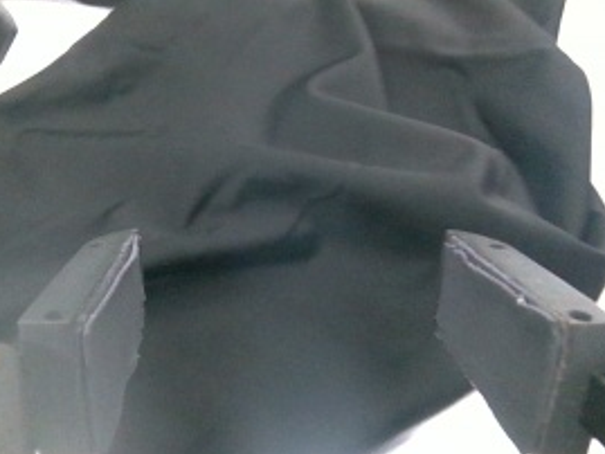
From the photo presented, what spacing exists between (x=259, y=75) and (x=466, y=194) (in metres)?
0.087

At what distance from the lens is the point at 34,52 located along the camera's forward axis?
0.186 metres

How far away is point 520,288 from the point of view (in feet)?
0.264

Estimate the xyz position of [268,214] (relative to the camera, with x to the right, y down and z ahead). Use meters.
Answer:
(-0.011, -0.004, 0.160)

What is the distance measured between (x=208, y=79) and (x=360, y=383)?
12.2 cm

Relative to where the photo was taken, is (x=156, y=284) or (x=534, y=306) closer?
(x=534, y=306)

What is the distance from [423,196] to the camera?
15.8cm

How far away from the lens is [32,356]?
0.060m

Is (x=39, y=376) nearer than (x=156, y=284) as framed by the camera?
Yes

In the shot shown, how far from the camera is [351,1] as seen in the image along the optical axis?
0.671 feet

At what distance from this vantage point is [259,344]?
132 millimetres

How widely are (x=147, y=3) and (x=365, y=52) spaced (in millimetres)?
90

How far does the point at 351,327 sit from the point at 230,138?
7.8 centimetres

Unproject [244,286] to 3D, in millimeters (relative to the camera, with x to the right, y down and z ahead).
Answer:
(-18, 18, 145)

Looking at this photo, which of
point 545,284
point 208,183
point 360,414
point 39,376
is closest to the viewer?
point 39,376

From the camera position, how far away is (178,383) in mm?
121

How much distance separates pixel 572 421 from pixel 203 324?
9.0 centimetres

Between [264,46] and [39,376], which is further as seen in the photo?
[264,46]

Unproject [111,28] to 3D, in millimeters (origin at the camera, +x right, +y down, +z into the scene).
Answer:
(-76, -79, 186)

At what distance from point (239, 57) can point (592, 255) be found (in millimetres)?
137

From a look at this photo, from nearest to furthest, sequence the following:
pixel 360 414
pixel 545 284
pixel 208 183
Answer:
pixel 545 284
pixel 360 414
pixel 208 183

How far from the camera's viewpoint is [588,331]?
7.1 centimetres

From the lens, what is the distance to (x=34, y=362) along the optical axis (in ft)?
0.197
